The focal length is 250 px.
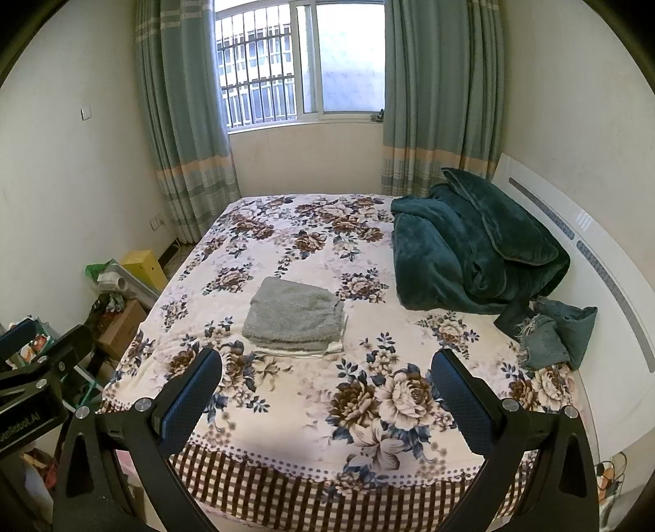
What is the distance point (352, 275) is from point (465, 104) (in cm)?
128.0

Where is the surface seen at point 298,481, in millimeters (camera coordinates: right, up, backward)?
(-63, -468, -439)

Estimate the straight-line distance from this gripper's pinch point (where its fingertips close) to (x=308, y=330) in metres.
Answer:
0.544

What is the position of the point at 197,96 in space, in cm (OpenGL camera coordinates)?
(-86.0, 121.6, -121.0)

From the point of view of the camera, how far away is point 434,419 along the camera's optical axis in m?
0.550

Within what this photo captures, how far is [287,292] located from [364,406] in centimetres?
39.2

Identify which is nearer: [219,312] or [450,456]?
[450,456]

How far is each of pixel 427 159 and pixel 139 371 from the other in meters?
1.835

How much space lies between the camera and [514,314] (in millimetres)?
737

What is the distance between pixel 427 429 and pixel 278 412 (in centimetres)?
39.2

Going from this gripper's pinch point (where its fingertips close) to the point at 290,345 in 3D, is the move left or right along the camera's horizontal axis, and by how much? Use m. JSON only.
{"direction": "left", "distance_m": 0.100}

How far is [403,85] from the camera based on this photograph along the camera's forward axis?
3.603 ft

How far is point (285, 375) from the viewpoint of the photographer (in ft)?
2.158

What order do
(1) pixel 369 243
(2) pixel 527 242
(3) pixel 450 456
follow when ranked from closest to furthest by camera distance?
(3) pixel 450 456
(2) pixel 527 242
(1) pixel 369 243

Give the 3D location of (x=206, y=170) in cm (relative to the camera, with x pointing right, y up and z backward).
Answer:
(-85.3, 76.9, -155.5)

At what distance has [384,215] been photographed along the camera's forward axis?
1.338 metres

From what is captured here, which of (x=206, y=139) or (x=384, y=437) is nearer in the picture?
(x=384, y=437)

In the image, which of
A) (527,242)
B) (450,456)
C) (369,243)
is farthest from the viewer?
(369,243)

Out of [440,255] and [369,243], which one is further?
[369,243]

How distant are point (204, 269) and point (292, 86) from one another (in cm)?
139.0

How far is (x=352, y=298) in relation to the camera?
2.922 ft

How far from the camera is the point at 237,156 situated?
5.294ft

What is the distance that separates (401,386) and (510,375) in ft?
1.302

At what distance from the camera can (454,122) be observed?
1209mm

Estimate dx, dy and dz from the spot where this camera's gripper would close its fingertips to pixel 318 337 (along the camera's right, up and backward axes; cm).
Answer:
(-1.9, -12.2, -53.1)

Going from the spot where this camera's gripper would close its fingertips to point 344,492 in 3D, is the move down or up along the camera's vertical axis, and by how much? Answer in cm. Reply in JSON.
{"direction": "down", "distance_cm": 45.3}

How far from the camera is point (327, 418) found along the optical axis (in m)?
0.569
